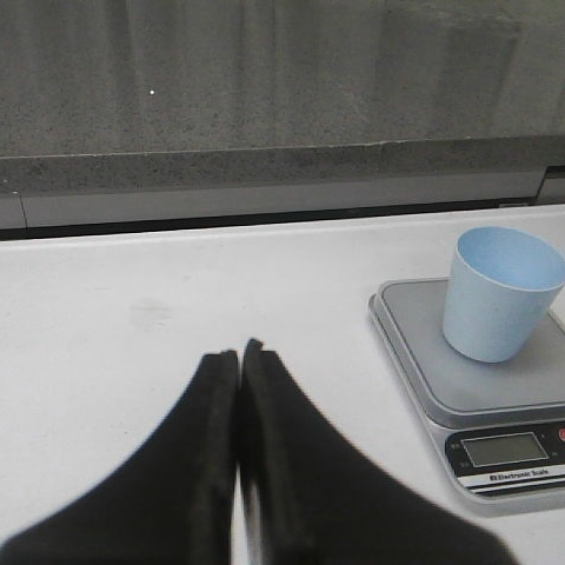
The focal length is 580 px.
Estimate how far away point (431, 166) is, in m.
0.629
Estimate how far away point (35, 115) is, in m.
0.621
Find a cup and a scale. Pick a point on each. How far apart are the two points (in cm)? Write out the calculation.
Cup: at (511, 270), depth ~ 43.8 cm
Scale: at (522, 426), depth ~ 41.2 cm
Gap across the image ~ 11.0 cm
Depth gap = 43.8 - 41.2 = 2.6 cm
Straight-line distance = sqrt(gap across the image**2 + depth gap**2) = sqrt(11.0**2 + 2.6**2) = 11.3 cm
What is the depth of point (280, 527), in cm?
6.3
